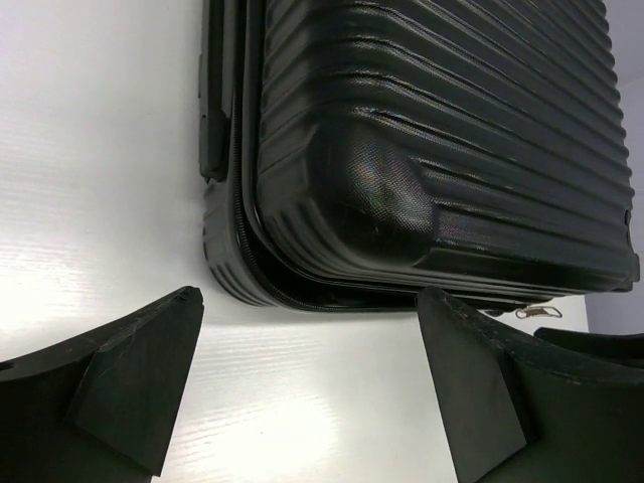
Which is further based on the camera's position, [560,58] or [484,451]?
[560,58]

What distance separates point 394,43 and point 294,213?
105 mm

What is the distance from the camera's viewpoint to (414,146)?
20.1 cm

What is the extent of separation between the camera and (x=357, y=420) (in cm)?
40.8

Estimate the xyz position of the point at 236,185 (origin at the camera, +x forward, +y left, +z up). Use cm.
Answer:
(25.1, 5.6, 3.9)

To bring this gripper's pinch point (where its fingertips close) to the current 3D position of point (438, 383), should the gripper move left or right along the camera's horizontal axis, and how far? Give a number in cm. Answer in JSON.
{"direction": "right", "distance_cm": 4.2}

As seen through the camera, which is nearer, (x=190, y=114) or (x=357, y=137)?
(x=357, y=137)

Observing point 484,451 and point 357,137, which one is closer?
point 484,451

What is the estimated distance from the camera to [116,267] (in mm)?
303

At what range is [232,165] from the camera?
10.07 inches

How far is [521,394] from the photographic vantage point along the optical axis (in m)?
0.073

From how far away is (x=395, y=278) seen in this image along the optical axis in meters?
0.245

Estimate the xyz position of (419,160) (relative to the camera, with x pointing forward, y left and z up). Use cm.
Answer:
(20.1, -4.8, 4.4)

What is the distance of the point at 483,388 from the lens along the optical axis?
89 millimetres

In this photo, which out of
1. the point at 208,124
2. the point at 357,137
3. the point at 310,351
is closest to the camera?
the point at 357,137

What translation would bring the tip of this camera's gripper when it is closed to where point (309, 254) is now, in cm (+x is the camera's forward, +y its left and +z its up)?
(7.3, 0.3, 1.2)

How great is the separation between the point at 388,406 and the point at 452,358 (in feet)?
1.169

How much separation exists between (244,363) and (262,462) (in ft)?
0.289

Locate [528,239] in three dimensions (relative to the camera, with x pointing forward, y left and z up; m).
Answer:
(0.248, -0.129, 0.005)

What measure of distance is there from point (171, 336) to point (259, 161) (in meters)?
0.141

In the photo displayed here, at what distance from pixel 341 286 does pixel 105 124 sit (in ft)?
0.750

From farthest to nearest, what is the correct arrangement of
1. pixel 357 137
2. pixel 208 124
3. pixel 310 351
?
pixel 310 351 → pixel 208 124 → pixel 357 137

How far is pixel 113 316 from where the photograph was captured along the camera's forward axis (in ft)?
0.973

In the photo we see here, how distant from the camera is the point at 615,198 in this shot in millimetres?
332

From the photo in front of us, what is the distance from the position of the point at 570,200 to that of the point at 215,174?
0.260 meters

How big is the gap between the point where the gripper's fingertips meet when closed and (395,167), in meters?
0.081

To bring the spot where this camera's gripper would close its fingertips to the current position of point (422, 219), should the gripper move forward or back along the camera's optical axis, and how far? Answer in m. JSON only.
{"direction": "forward", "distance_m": 0.048}
